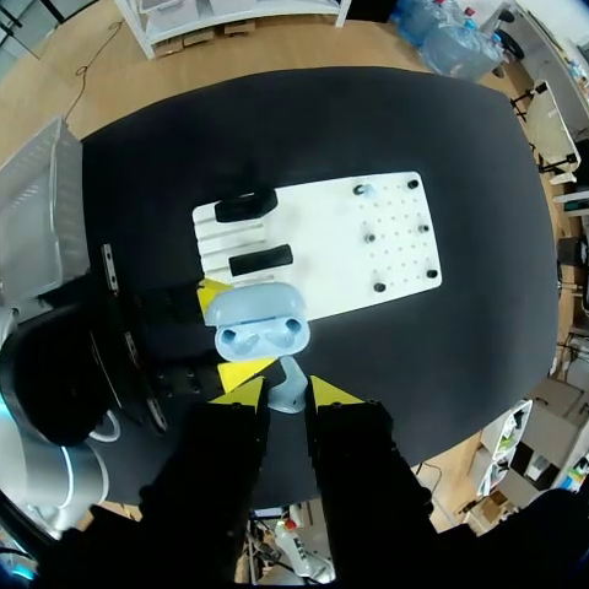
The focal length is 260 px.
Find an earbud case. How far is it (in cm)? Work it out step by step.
Position in the image: (258, 322)
Endpoints: (215, 329), (306, 314)
Apparent size = √((306 - 215)² + (329 - 314)²) = 92 px
Physical size ≈ 4.4 cm
Distance = focal length · physical size / apparent size = 260 · 4.4 / 92 = 12.4 cm
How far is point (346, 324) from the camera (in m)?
0.312
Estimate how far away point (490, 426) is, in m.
1.130
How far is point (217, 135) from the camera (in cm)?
27.9
